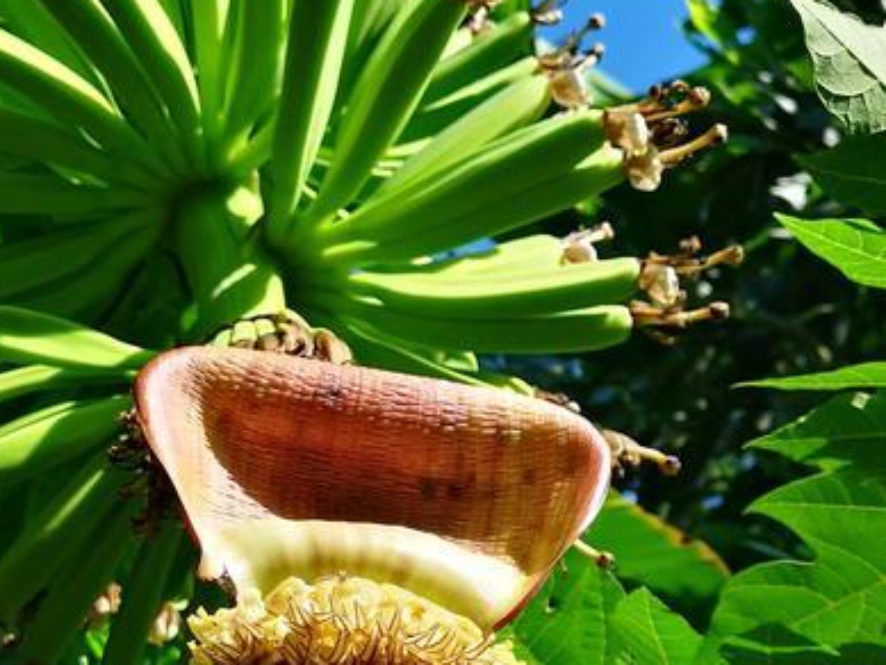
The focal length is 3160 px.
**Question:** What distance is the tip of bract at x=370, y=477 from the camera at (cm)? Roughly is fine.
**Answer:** 85 centimeters

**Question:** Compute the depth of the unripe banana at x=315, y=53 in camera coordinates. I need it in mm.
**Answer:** 1033 millimeters

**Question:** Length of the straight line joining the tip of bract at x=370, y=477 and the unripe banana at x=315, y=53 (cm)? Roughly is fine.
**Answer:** 23 centimeters

